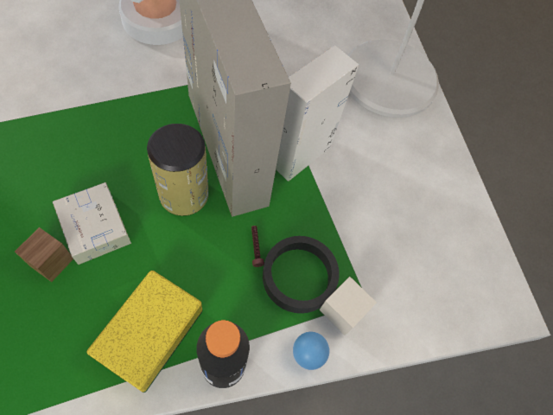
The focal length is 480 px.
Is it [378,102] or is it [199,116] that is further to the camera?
[378,102]

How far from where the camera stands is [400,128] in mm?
744

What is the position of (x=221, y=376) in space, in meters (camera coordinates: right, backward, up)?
(-0.053, -0.460, -0.163)

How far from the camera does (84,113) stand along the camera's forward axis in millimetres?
699

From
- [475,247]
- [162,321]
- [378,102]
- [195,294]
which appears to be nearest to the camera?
[162,321]

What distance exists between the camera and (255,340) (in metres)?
0.577

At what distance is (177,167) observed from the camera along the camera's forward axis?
1.752ft

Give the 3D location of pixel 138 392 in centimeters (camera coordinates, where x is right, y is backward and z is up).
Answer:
(-15.5, -53.8, -20.9)

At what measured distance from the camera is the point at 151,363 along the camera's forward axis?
0.518m

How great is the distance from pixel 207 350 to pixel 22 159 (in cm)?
40.9

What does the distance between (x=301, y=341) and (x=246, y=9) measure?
0.361 meters

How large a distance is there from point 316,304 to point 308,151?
0.206 meters

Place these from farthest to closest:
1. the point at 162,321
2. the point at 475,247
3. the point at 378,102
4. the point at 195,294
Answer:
the point at 378,102
the point at 475,247
the point at 195,294
the point at 162,321

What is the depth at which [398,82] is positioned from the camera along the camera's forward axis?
2.500 ft

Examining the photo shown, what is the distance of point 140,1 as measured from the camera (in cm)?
69.5

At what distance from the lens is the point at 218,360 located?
1.434 ft

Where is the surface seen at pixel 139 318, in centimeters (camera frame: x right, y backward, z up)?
(-15.4, -53.8, -12.5)

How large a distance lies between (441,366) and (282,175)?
108.0cm

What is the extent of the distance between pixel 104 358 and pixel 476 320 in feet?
1.487

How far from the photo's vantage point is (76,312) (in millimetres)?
571

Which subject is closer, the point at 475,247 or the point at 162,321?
the point at 162,321

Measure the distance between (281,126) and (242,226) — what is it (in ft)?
0.622
